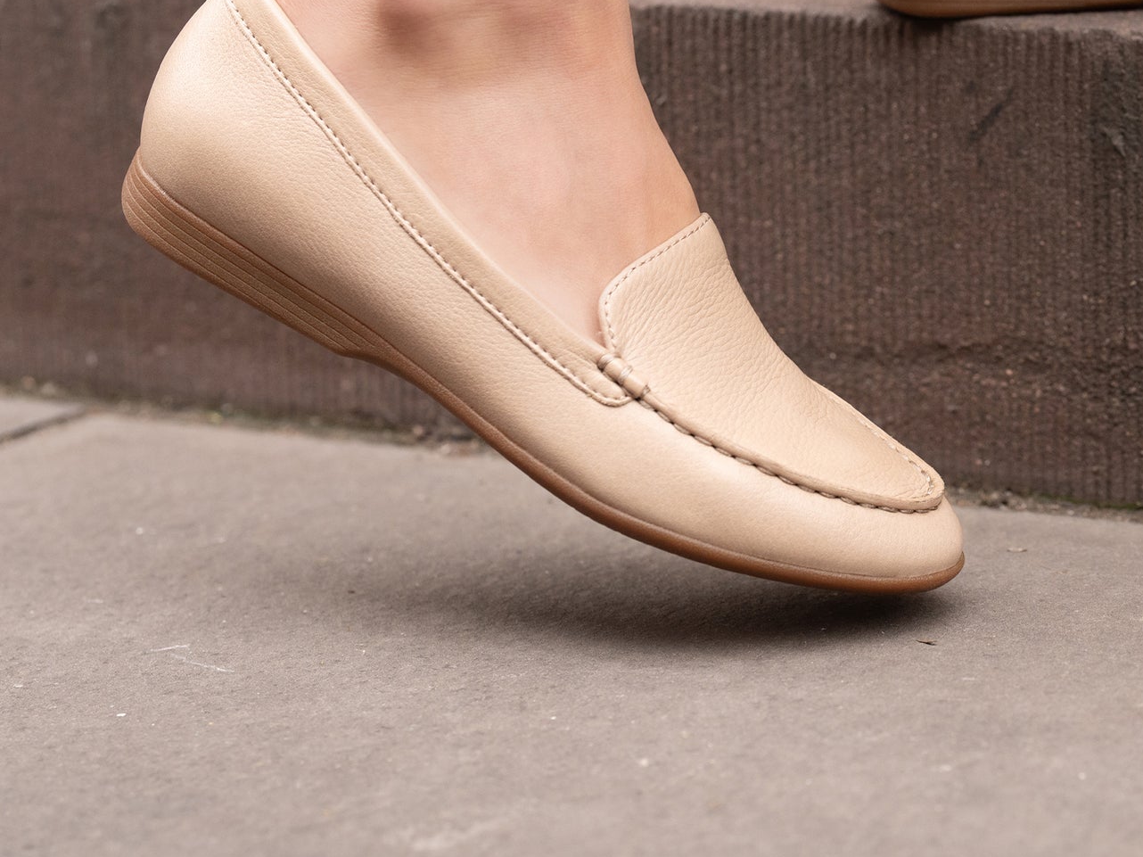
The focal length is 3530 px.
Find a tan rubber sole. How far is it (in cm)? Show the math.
Pixel: (365, 346)
Opposite edges: (123, 210), (929, 589)
Size in pixels = √((929 − 123)² + (589 − 210)²) = 891 px
Actual size ≈ 23.9 cm
Depth = focal length × actual size ÷ size in pixels = 3530 × 23.9 ÷ 891 = 94.7 cm
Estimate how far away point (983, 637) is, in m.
0.95
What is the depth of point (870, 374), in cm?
110.2
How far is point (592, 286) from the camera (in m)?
0.94
